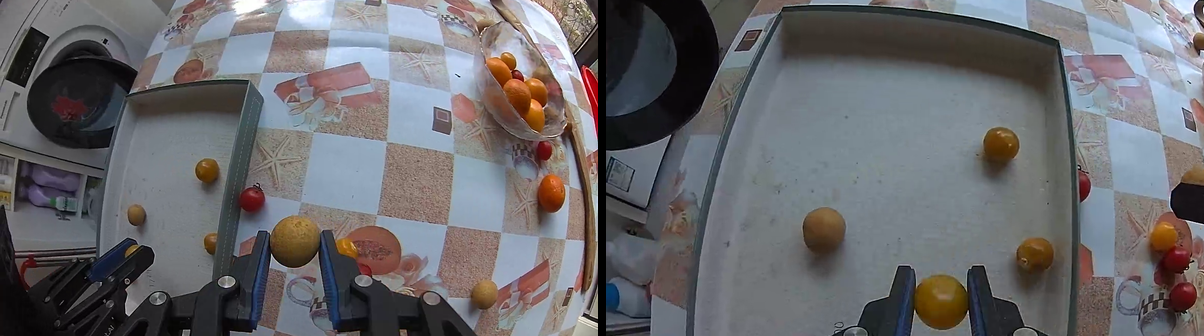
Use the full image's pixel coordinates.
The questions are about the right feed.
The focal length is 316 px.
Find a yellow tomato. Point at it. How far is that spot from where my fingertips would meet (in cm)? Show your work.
Where the fingertips would meet: at (940, 275), depth ~ 13.1 cm
Yellow tomato: at (941, 301), depth ~ 10.6 cm
Forward = object depth - fingertip depth = 10.6 - 13.1 = -2.5 cm
Right of the fingertips ~ 0.0 cm
Down from the fingertips ~ 0.3 cm
Total distance = sqrt(forward**2 + right**2 + down**2) = sqrt((-2.5)**2 + 0.0**2 + 0.3**2) = 2.5 cm
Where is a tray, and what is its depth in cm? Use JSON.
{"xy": [1062, 90], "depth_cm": 19.3}
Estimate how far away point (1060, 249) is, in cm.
17.3
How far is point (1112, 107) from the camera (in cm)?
23.3
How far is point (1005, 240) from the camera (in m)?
0.19
